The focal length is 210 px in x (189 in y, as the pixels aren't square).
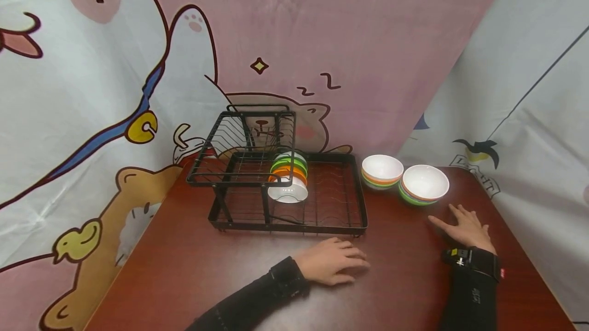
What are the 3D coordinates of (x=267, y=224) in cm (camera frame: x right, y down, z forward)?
(-7.0, 16.2, 53.8)

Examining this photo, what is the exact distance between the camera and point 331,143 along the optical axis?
689mm

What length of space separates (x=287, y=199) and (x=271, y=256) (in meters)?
0.18

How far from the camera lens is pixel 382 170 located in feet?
2.04

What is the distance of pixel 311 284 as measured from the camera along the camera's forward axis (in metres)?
0.50

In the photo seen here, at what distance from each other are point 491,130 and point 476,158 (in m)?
0.12

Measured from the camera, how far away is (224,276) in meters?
0.51

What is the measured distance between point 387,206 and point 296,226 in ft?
1.03

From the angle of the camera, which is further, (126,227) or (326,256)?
(126,227)

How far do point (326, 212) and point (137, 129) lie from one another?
546 millimetres

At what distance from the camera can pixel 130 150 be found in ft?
1.73

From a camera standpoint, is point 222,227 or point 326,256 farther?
point 222,227

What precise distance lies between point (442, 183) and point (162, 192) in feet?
2.71

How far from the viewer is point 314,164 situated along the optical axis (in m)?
0.75

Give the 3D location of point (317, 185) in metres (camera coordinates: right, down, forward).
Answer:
(0.070, 0.069, 0.689)

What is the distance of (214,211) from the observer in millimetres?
567

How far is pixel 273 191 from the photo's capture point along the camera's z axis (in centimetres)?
62.4

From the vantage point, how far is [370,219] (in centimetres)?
63.3

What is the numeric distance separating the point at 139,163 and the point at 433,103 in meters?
0.78

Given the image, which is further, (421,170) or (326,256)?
(421,170)

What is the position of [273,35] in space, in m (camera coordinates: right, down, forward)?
(-0.045, -0.294, 0.430)
